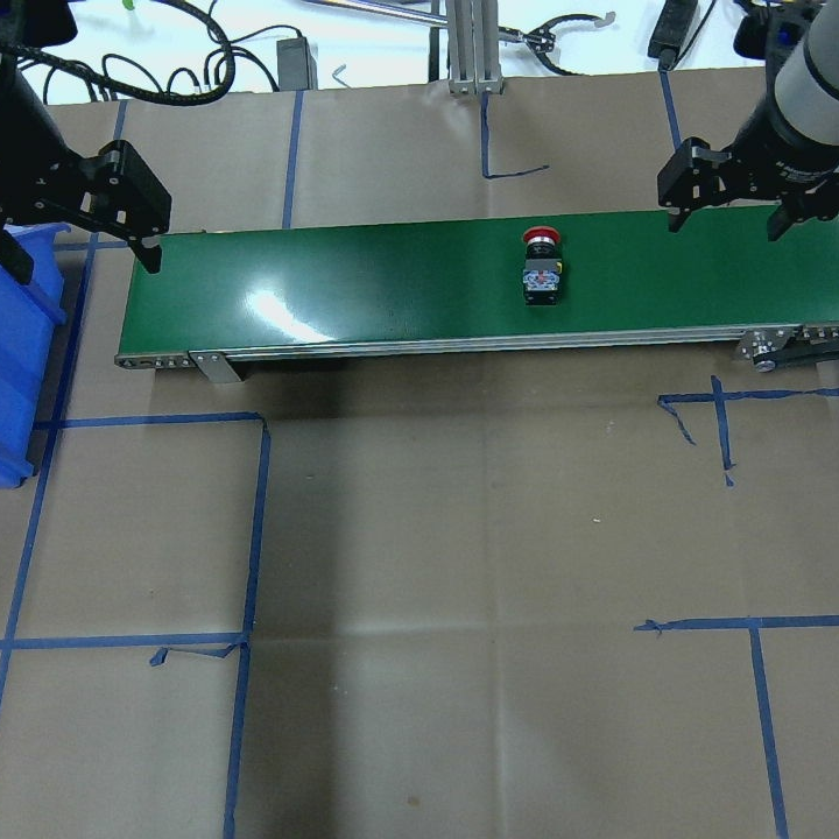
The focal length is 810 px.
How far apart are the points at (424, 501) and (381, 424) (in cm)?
9.9
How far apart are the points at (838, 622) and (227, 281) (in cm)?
71.4
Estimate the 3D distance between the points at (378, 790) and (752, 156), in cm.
61.7
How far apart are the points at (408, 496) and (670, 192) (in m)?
0.397
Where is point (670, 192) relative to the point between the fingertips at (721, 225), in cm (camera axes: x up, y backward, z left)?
1.0, 6.9, 6.2
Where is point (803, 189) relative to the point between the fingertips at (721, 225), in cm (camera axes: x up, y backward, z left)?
-0.3, 12.4, -2.1
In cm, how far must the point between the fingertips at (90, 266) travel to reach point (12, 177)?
13.0
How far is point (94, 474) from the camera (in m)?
0.876
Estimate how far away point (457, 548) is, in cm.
82.2
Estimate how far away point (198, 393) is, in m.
0.912
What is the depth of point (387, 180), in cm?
102.6
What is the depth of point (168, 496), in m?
0.862
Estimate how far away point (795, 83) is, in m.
0.523
